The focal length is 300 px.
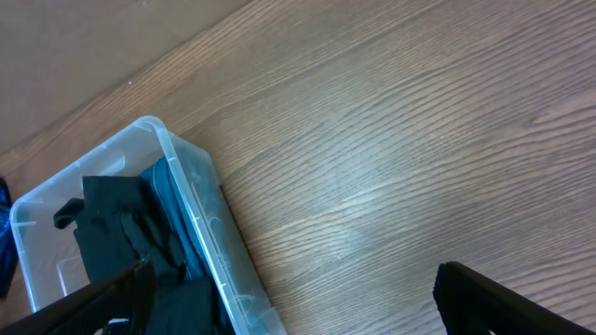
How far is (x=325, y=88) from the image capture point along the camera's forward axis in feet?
1.53

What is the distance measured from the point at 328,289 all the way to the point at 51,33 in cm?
55.4

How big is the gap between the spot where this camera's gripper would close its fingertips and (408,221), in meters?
0.35

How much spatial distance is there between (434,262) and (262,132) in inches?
12.26

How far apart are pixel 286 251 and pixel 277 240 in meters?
0.02

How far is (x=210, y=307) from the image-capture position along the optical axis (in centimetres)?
33.2

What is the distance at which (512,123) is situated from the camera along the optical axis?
39.1 cm

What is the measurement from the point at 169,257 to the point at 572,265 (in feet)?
1.63

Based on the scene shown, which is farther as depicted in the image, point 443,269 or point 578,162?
point 578,162

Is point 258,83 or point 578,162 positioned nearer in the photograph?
point 578,162

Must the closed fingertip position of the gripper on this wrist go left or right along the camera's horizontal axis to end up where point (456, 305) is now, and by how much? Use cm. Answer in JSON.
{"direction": "right", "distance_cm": 4.6}

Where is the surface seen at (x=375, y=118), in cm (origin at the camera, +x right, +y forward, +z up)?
(11.7, 44.0, 6.9)

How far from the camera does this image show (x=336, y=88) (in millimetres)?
461

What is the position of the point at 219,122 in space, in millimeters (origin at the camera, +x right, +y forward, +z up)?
(-128, 511, 74)

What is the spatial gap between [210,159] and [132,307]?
1.433 feet

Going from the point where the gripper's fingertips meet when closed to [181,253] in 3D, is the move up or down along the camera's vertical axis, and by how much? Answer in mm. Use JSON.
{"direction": "down", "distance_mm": 81}

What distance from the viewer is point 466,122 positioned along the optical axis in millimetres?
406

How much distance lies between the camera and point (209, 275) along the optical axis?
0.37 m

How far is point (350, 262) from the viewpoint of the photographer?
0.42 metres

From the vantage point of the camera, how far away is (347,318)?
1.369 ft

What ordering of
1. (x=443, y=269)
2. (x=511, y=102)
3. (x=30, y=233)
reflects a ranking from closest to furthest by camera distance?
1. (x=443, y=269)
2. (x=511, y=102)
3. (x=30, y=233)

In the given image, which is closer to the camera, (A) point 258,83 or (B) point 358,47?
(B) point 358,47

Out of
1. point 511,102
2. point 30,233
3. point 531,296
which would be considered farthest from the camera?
point 30,233

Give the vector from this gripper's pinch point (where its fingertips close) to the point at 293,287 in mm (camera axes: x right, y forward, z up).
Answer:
(-2, 348, -143)

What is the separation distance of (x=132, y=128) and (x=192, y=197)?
0.412ft

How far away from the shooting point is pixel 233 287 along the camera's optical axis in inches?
13.42

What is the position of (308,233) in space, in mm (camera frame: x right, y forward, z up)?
(20, 446, -99)
